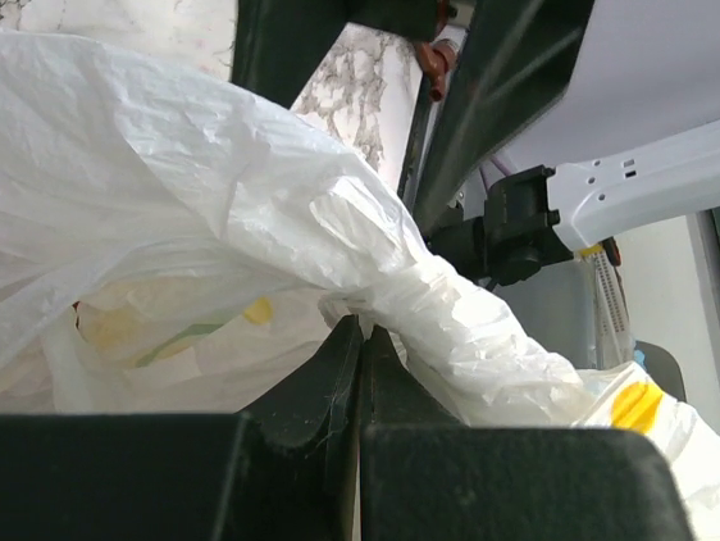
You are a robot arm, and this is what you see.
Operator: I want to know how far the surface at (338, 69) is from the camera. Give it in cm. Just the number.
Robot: 49.0
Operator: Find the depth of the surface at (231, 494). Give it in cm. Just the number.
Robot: 3.5
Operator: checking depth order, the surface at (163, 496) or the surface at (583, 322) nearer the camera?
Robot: surface at (163, 496)
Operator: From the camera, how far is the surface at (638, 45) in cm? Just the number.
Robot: 59.3
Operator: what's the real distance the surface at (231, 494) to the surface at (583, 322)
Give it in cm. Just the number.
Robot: 92.8
